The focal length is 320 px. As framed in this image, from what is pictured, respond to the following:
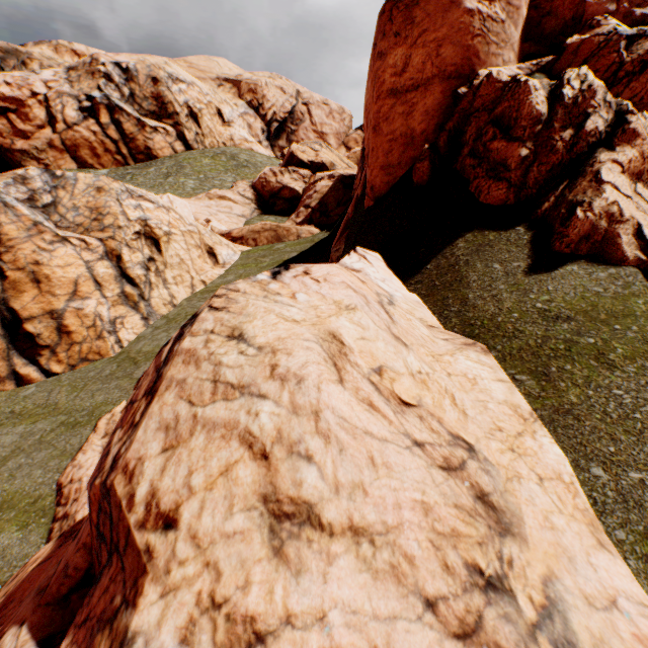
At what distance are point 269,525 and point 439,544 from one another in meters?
1.17

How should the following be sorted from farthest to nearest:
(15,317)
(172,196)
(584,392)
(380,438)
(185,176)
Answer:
(185,176) > (172,196) > (15,317) > (584,392) > (380,438)

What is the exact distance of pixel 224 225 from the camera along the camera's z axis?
91.4ft

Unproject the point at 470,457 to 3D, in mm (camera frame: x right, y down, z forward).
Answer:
(1238, 1127, 2742)

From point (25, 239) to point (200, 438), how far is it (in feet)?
51.9

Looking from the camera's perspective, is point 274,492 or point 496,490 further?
point 496,490

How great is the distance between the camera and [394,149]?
8828mm

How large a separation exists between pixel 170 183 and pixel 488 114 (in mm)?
40194

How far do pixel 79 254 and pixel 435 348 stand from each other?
15663 millimetres

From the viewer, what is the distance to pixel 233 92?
66.4 m

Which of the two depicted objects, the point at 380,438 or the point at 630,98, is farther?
the point at 630,98

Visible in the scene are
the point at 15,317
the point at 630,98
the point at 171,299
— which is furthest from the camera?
the point at 171,299

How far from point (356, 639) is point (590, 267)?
5338 mm

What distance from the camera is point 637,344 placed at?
3754 mm

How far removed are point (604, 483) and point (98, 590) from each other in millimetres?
4094

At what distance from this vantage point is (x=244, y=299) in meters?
3.41

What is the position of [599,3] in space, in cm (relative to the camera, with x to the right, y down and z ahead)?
(639, -743, 751)

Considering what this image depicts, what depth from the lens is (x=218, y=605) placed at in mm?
1802

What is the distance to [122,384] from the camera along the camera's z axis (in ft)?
37.4

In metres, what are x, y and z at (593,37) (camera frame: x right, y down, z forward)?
(5.91, -6.26, 7.09)

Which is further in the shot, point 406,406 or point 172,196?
point 172,196

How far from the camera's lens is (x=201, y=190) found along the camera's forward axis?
36.0 meters

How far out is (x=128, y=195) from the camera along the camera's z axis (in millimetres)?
16219
